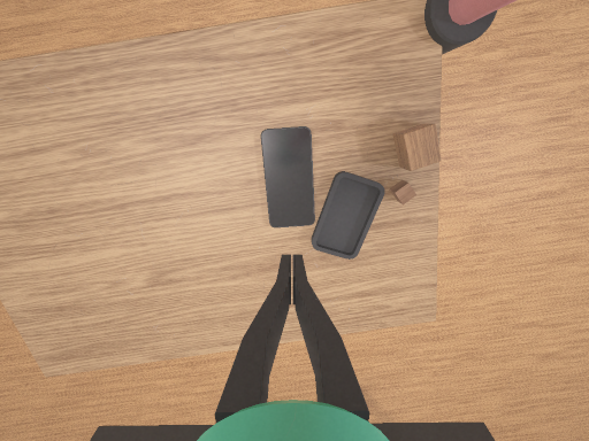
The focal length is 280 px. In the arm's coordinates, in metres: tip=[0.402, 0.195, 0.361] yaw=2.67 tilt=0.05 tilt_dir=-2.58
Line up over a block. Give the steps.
Block: pixel (403, 192)
Spot straight below the gripper: (287, 181)
Offset right in the picture ≈ 0.179 m
Offset up in the picture ≈ -0.013 m
Picture right, in the arm's axes = (cos(yaw), sin(yaw)) = (cos(2.67), sin(2.67)) = (-0.891, 0.454)
Picture up, in the arm's axes = (-sin(yaw), cos(yaw)) = (-0.454, -0.891)
Move = offset right × picture right + offset up × picture up = 0.179 × (-0.891, 0.454) + (-0.013) × (-0.454, -0.891) = (-0.154, 0.093) m
Goal = tip + move = (0.402, 0.195) + (-0.154, 0.093) = (0.248, 0.288) m
Length of the move = √((-0.154)² + 0.093²) = 0.180 m
Lined up before moving (within 0.02 m)? 0.180 ≥ 0.02, so no
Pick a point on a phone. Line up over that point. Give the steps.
Phone: pixel (289, 176)
Spot straight below the gripper: (287, 181)
Offset right in the picture ≈ 0.003 m
Offset up in the picture ≈ 0.009 m
Picture right, in the arm's axes = (cos(yaw), sin(yaw)) = (cos(2.67), sin(2.67)) = (-0.891, 0.454)
Picture up, in the arm's axes = (-sin(yaw), cos(yaw)) = (-0.454, -0.891)
Move = offset right × picture right + offset up × picture up = 0.003 × (-0.891, 0.454) + 0.009 × (-0.454, -0.891) = (-0.007, -0.007) m
Goal = tip + move = (0.402, 0.195) + (-0.007, -0.007) = (0.395, 0.188) m
Length of the move = √((-0.007)² + (-0.007)²) = 0.010 m
Lined up before moving (within 0.02 m)? 0.010 < 0.02, so yes
